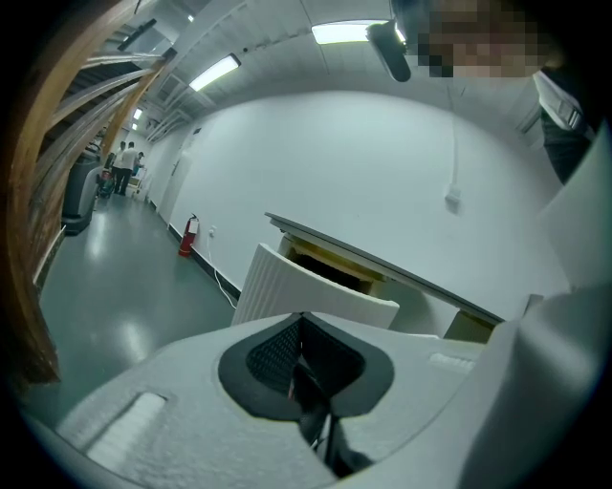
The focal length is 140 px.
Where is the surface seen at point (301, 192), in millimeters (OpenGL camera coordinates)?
(-19, 366, -1010)

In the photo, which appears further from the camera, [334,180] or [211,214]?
[211,214]

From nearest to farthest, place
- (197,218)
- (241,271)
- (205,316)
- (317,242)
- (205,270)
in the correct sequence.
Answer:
(317,242), (205,316), (241,271), (205,270), (197,218)

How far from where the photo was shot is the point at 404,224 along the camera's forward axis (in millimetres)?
754

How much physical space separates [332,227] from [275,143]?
962 mm

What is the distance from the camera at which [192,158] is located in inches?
70.55

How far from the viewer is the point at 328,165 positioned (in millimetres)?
958

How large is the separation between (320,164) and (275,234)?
614 millimetres

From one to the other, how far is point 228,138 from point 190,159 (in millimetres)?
950

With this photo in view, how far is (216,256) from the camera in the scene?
4.163 feet

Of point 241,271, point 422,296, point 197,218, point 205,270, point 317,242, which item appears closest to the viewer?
point 317,242

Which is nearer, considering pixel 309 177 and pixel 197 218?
pixel 309 177

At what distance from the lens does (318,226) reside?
94.0cm

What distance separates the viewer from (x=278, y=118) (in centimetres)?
120.6

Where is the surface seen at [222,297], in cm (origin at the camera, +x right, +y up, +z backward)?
(-67.7, -45.3, -105.8)

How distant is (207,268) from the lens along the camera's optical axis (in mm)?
1296

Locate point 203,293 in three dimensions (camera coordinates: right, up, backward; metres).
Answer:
(-0.812, -0.410, -0.988)

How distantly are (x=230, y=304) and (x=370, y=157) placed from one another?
1514mm

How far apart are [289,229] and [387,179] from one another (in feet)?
2.786

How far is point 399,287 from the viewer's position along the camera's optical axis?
735 mm

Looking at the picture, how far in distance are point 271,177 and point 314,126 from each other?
0.586m

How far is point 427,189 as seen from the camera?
2.338 feet
